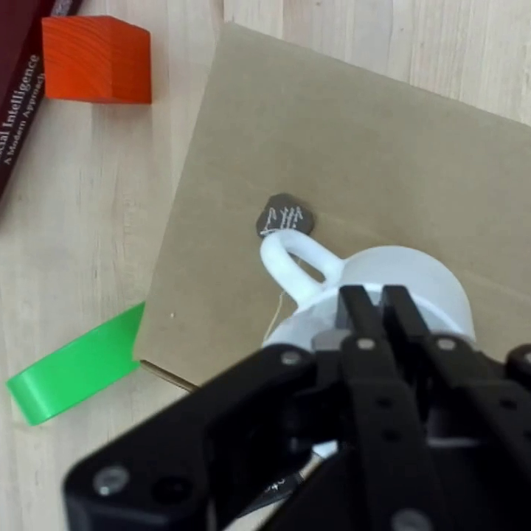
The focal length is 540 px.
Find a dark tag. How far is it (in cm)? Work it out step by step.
Location: (284, 215)
Edge pixels: (258, 216), (313, 212)
Size in the image = sqrt((313 - 258)^2 + (216 - 212)^2) = 55 px
Actual size ≈ 3.1 cm
Distance from the camera = focal length * actual size / size in the image = 540 * 3.1 / 55 = 30.4 cm
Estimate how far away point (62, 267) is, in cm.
45.0
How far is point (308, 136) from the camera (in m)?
0.28
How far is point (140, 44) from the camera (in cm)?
37.7
